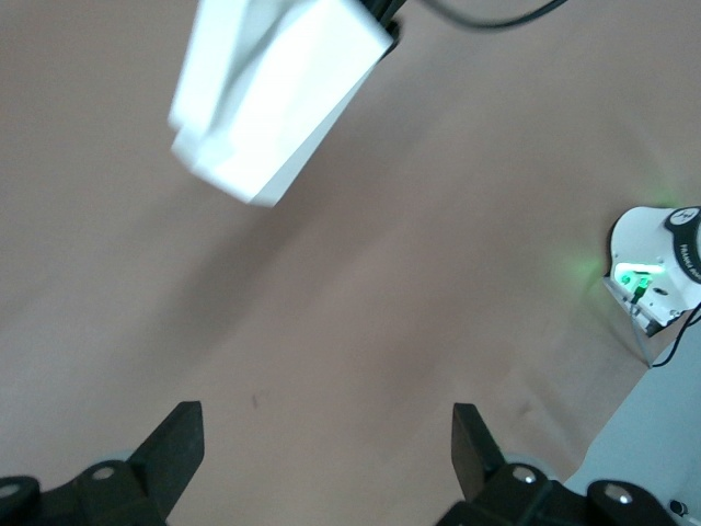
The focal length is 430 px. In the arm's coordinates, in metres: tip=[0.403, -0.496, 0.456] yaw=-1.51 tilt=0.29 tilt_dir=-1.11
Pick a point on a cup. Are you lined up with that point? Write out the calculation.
Cup: at (275, 99)
Spot straight below the gripper: (264, 320)
Error right in the image ≈ -0.009 m, after correcting for the viewing angle (in raw pixels, the point is right of the landing spot)
Error up in the image ≈ 0.165 m
Image right, in the arm's axes = (cos(yaw), sin(yaw)) = (cos(-1.51), sin(-1.51)) = (0.061, -0.998)
Image up, in the arm's axes = (-sin(yaw), cos(yaw)) = (0.998, 0.061)
Move = error right * image right + error up * image up = -0.009 * (0.061, -0.998) + 0.165 * (0.998, 0.061) = (0.164, 0.019) m
New position = tip + move = (0.403, -0.496) + (0.164, 0.019) = (0.567, -0.477) m
Distance to move = sqrt(0.164^2 + 0.019^2) = 0.165 m
Lined up (within 0.02 m)? 0.165 >= 0.02, so no
